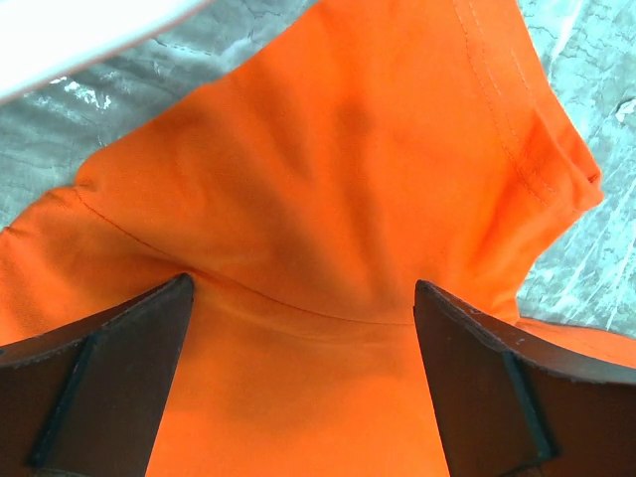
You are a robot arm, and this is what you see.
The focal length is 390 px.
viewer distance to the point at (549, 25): 0.175 m
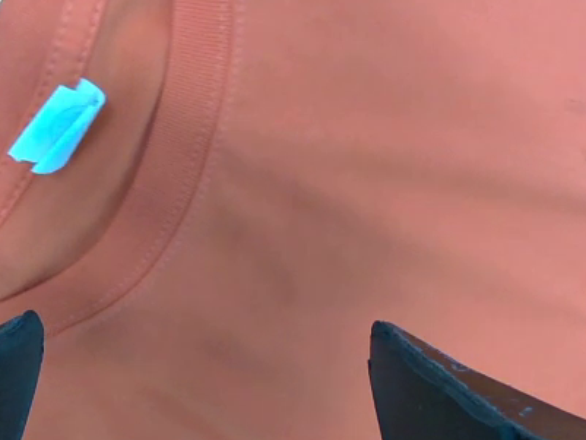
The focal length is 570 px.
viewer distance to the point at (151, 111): 0.187 m
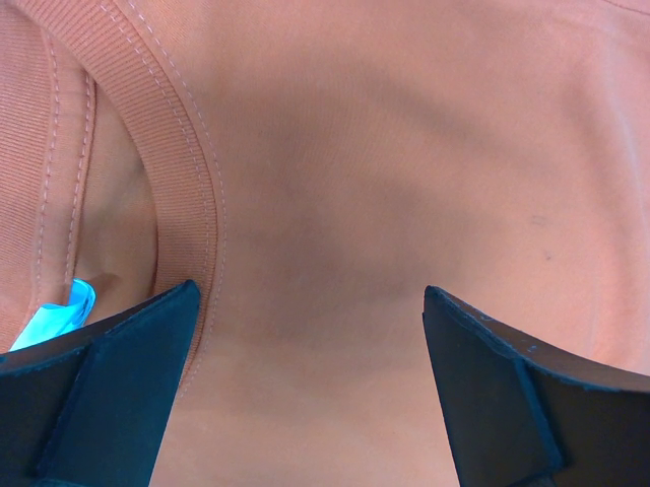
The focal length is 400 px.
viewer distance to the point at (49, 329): 0.121 m
